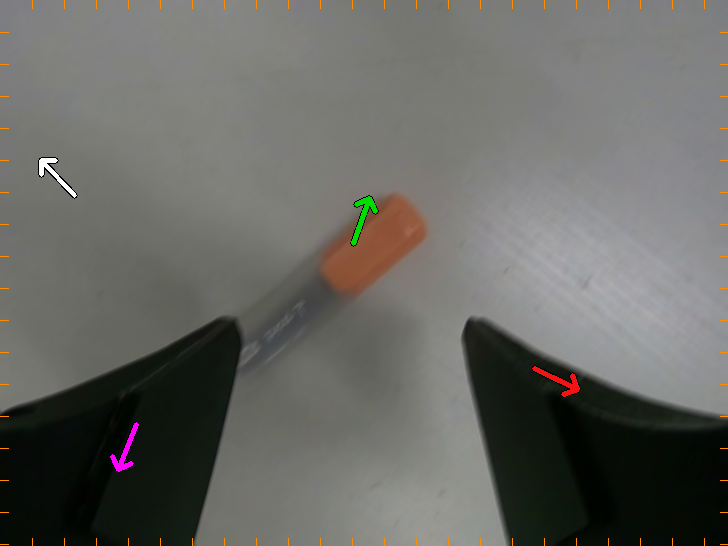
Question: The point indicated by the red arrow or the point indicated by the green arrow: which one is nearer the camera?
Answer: point indicated by the red arrow

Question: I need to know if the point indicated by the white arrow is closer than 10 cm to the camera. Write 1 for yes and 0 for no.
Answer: 0

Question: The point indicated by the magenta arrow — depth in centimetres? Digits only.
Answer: 7.8

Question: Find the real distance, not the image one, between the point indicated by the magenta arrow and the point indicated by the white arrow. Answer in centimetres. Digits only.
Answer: 17.6

